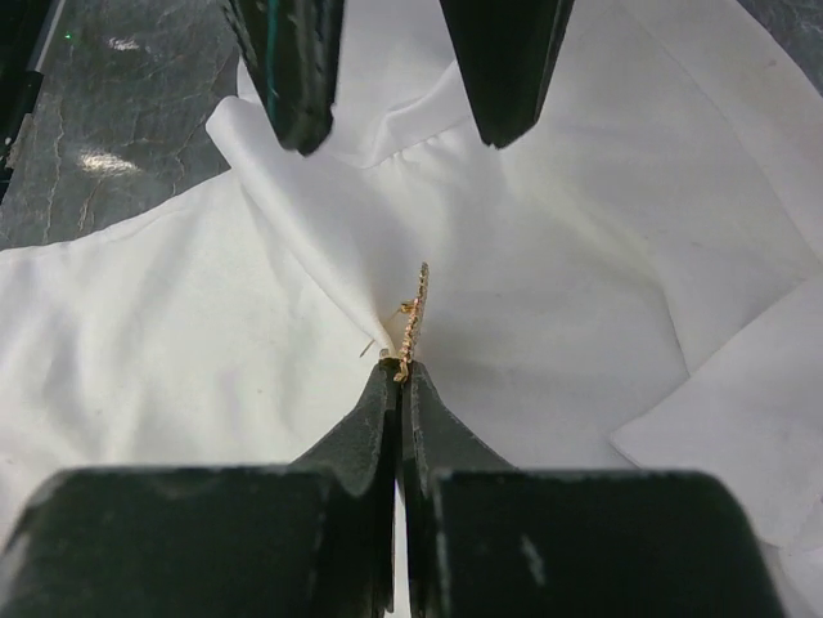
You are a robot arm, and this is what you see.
axial distance tip to the fabric at (601, 251): 6 centimeters.
left/right shift for the fabric at (601, 251): Right: 7 centimeters.
